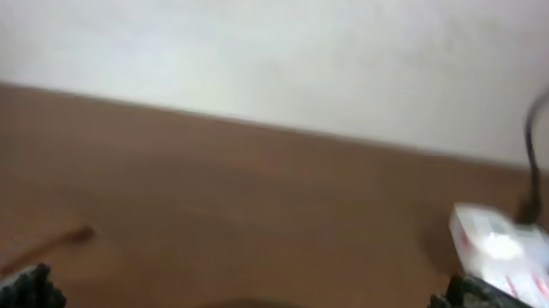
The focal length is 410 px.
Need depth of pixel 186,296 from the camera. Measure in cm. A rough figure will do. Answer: ~33 cm.
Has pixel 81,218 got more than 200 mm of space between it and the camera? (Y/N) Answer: Y.
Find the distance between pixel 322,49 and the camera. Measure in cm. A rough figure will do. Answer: ~58 cm.
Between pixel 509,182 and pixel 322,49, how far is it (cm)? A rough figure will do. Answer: ~31 cm.
